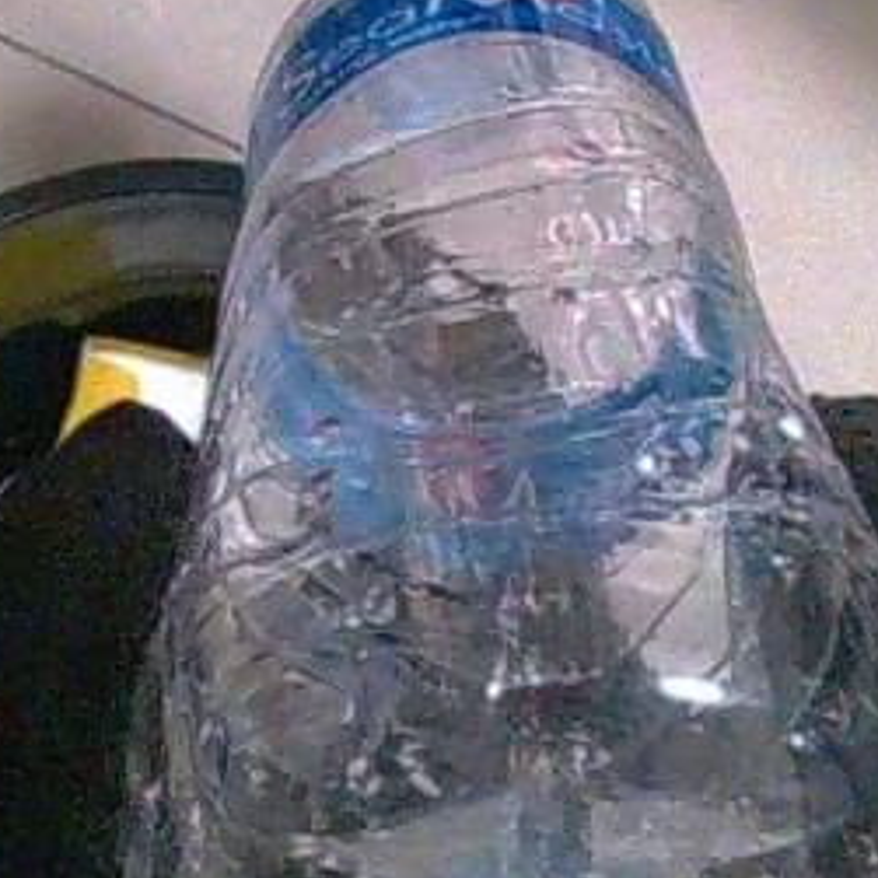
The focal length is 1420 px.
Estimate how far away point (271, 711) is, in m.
0.071
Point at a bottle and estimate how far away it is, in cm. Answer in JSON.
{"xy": [543, 851], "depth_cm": 6.8}
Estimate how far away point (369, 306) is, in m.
0.094
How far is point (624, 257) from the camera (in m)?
0.094
